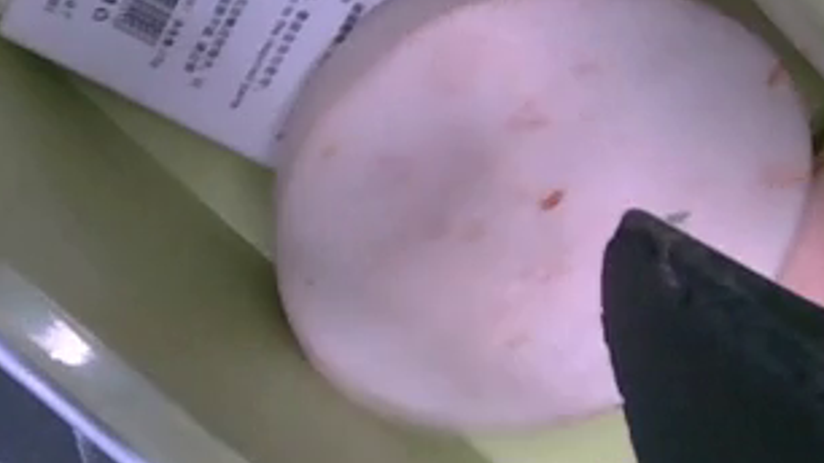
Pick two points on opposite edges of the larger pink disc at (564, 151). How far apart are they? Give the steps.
Real span ≈ 8.4 cm
Edge pixels: (310, 359), (729, 17)
Apparent span = sqrt((729 - 310)^2 + (359 - 17)^2) = 541 px
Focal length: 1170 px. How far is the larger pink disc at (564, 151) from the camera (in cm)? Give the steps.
Distance = focal length * real span / apparent span = 1170 * 8.4 / 541 = 18.2 cm
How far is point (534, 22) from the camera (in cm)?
17.4
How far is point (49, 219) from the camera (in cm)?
16.8
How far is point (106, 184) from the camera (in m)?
0.187
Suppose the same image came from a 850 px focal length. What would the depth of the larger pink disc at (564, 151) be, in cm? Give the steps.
Distance = focal length * real span / apparent span = 850 * 8.4 / 541 = 13.2 cm
